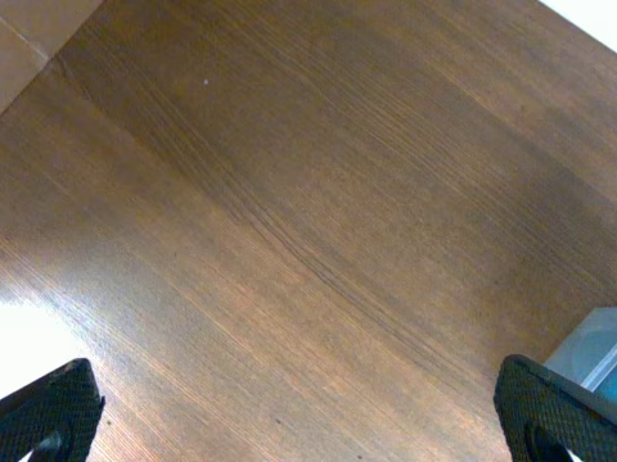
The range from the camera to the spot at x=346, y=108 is 47.9 centimetres.
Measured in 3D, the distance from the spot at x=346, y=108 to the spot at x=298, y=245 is 16.7 centimetres.
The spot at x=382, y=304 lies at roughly 44.8 centimetres from the camera.
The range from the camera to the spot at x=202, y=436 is 43.2 centimetres.
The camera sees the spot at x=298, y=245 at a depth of 45.8 centimetres.
